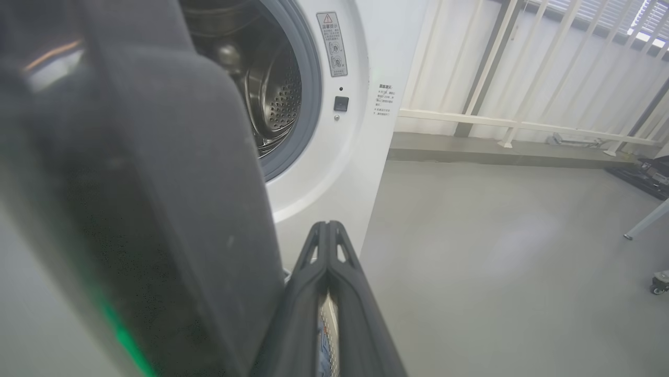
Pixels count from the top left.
<question>Out of the surface at (492, 107) and the surface at (449, 177), which is closer in?</question>
<answer>The surface at (449, 177) is nearer the lens.</answer>
<question>closest to cam between the surface at (476, 327) and the surface at (579, 176)?</question>
<answer>The surface at (476, 327) is closest.</answer>
<question>Taking depth into account, what's the distance between the surface at (476, 327) and the surface at (492, 107)?</question>
<answer>~1.25 m</answer>
